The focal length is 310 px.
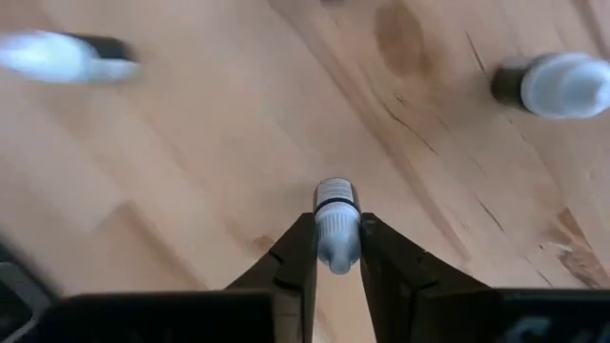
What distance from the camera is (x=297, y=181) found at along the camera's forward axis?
144 millimetres

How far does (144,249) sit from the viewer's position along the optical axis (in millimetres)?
173

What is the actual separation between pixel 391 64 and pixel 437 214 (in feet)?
0.226

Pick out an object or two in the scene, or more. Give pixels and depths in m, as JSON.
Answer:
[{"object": "bottle", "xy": [57, 55], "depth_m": 0.106}]

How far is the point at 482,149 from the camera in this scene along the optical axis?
0.413 feet

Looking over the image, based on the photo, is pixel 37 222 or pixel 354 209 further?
pixel 37 222

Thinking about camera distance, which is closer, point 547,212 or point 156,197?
point 547,212

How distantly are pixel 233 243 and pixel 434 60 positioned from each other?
0.127 metres

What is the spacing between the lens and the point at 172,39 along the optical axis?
0.133m

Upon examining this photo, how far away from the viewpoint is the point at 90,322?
36 mm

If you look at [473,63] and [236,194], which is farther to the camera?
[236,194]

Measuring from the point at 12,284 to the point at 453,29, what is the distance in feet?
0.874

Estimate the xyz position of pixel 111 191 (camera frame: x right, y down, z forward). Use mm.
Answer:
(-106, 10, 164)

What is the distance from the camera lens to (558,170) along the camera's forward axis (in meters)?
0.124

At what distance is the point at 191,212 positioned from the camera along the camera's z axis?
16.0 cm

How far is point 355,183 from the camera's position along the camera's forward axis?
0.140 metres

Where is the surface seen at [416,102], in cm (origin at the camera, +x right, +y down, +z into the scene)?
(4.3, -2.8, 12.5)

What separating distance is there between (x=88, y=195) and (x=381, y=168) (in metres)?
0.157
